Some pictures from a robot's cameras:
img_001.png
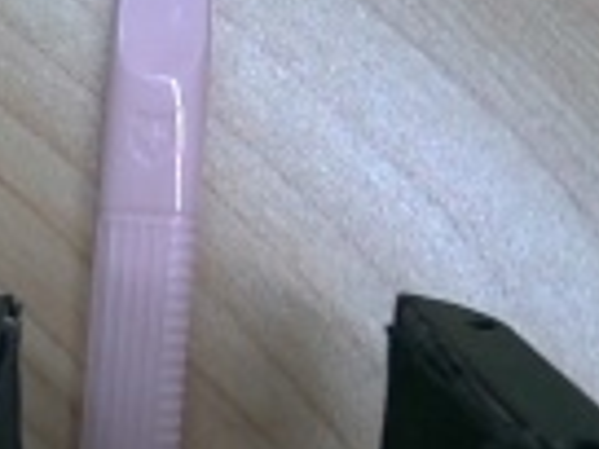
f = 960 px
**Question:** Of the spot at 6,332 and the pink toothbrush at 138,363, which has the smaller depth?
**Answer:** the spot at 6,332

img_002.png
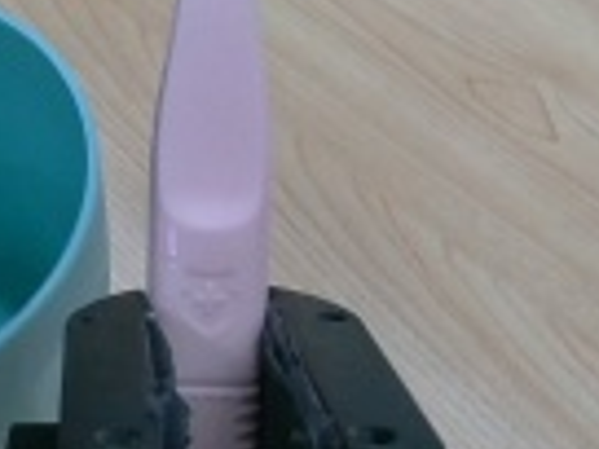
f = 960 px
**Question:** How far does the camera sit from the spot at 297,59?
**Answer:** 30.8 cm

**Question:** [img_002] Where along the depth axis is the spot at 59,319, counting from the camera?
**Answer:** 16.0 cm

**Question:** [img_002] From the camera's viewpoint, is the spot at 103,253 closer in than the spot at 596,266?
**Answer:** yes

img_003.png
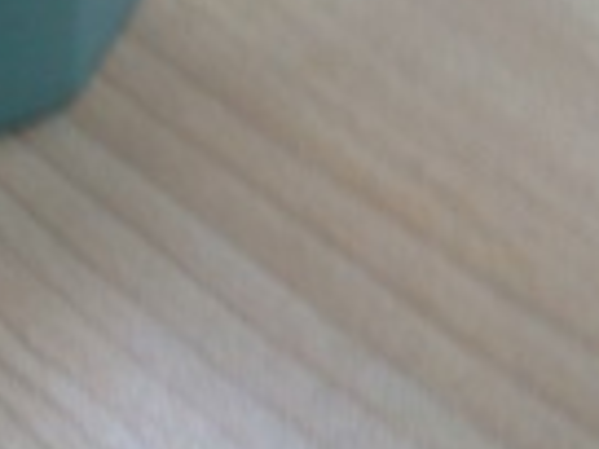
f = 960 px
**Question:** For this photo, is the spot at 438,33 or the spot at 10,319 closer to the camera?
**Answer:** the spot at 10,319

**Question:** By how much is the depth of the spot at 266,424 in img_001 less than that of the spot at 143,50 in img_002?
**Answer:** 17.7 cm

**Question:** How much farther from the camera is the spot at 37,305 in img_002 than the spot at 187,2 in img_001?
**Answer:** 2.5 cm

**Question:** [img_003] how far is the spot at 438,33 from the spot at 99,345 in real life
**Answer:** 8.9 cm

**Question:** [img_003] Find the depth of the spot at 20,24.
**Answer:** 14.3 cm

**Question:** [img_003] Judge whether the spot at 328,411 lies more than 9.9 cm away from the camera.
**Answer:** yes

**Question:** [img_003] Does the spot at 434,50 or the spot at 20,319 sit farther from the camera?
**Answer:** the spot at 434,50

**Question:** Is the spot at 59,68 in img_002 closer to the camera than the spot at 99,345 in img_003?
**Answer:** no

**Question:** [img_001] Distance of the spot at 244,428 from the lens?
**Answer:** 12.8 cm

